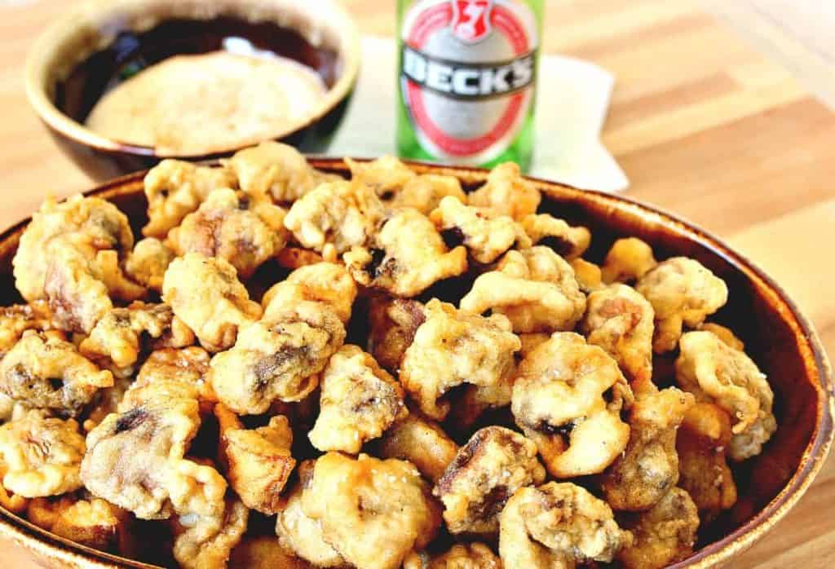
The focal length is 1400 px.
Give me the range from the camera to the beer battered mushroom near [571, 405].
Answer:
428 millimeters
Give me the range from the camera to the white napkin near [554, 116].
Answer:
655 millimeters
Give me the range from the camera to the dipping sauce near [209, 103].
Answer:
615 millimeters
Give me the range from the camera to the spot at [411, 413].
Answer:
438 millimeters
